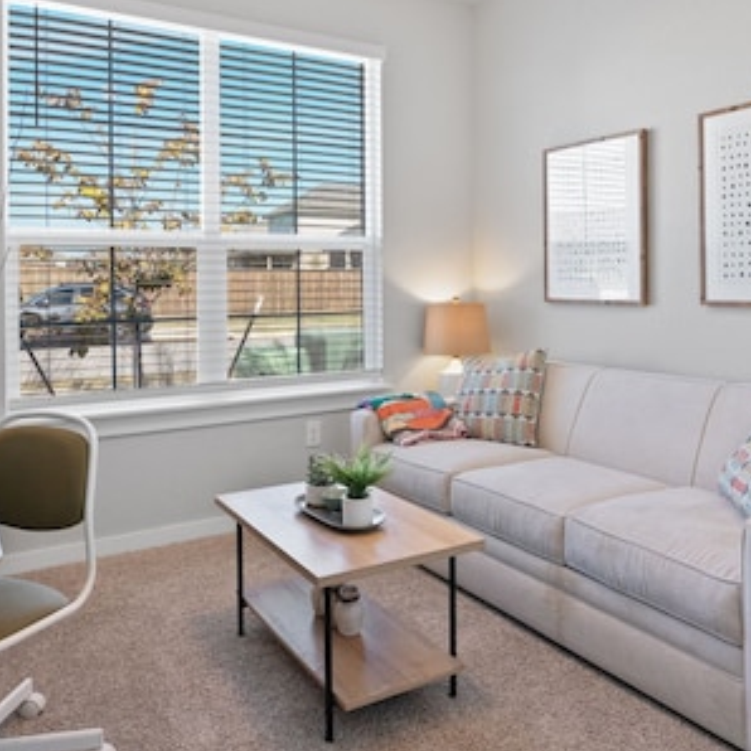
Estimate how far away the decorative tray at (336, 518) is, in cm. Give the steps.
Endpoints: (295, 504), (386, 523)
Actual size ~ 28.6 cm
Apparent size = sqrt((386 - 295)**2 + (523 - 504)**2) = 93 px
Focal length ~ 740 px
Depth = focal length * actual size / apparent size = 740 * 28.6 / 93 = 227.6 cm
